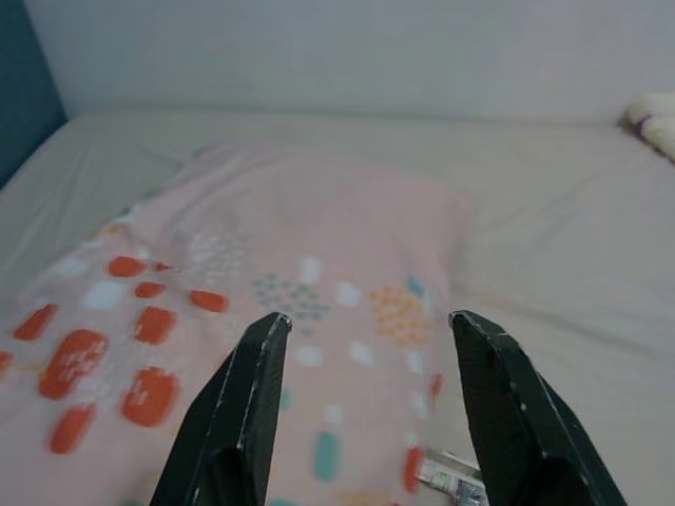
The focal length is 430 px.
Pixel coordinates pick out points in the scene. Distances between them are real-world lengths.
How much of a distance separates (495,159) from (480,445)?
2.704 ft

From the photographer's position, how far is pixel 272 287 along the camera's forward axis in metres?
0.349

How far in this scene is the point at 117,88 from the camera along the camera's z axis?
2.797 ft

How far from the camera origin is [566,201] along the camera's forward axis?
0.774 metres

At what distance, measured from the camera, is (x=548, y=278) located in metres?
0.596

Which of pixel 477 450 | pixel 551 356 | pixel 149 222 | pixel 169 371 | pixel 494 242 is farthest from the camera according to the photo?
pixel 494 242

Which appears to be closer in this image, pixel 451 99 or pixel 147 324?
pixel 147 324

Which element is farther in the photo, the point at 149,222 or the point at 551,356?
the point at 551,356

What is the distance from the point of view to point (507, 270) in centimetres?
60.2

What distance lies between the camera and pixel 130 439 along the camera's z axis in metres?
0.250

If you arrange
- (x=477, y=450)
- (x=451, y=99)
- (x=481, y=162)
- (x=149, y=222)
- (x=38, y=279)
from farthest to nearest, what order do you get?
(x=451, y=99), (x=481, y=162), (x=149, y=222), (x=38, y=279), (x=477, y=450)

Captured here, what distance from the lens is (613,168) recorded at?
2.806 feet

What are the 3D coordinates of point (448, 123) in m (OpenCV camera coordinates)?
(0.226, -0.279, 0.931)

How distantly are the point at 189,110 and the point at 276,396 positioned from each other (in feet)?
2.988

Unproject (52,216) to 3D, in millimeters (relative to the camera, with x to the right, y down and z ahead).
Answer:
(-440, -54, 637)

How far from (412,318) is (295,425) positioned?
149 millimetres

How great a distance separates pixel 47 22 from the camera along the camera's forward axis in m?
0.782

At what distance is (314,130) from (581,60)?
581 millimetres

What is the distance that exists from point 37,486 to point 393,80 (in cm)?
86.1

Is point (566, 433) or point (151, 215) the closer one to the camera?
point (566, 433)

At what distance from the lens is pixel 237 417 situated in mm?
73

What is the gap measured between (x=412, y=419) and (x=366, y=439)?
2.04 inches

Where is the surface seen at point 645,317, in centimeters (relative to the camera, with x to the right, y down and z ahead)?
(39.1, 8.5, 55.4)
